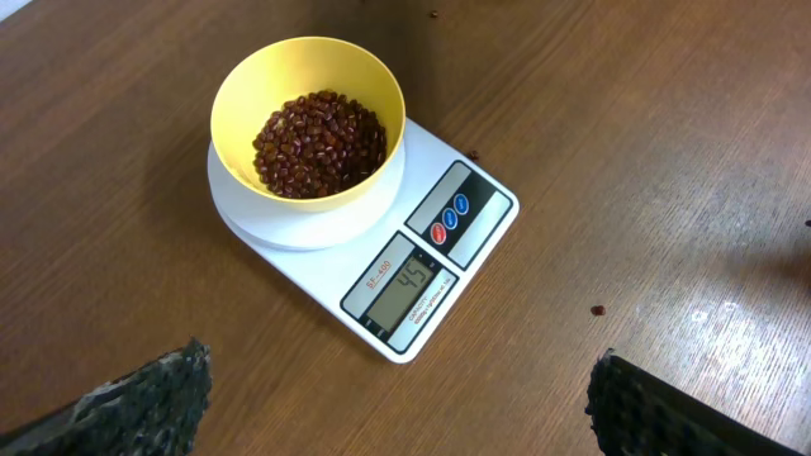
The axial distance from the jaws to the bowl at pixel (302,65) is twenty-four centimetres.
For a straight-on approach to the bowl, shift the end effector seven centimetres left and five centimetres up.
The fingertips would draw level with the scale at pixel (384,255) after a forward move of eighteen centimetres.
